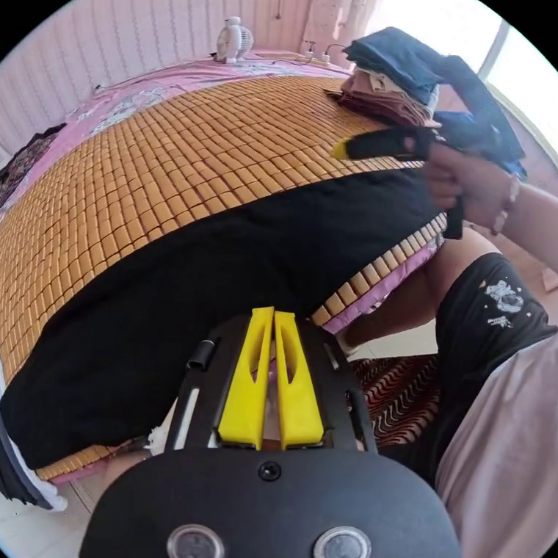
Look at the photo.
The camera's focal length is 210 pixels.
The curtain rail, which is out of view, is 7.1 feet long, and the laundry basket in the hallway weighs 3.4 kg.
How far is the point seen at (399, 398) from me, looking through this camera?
around 11 inches
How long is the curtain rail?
The curtain rail is 7.1 feet long.
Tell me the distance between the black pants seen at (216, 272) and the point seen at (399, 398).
around 14 inches
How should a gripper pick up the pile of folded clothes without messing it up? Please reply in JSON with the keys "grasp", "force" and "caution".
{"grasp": "support the pile from underneath rather than pinching the top item", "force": "gentle", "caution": "keep it level and move slowly so the layers don't slide apart"}
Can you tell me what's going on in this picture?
Someone holding a gripper with a yellow tip is beside a bed where a black garment is laid out on a tiled mat, near a stack of folded clothes, with another yellow-jawed gripper in the foreground.
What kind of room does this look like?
A bedroom with pink walls.
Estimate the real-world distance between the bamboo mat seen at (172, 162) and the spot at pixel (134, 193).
around 4 inches
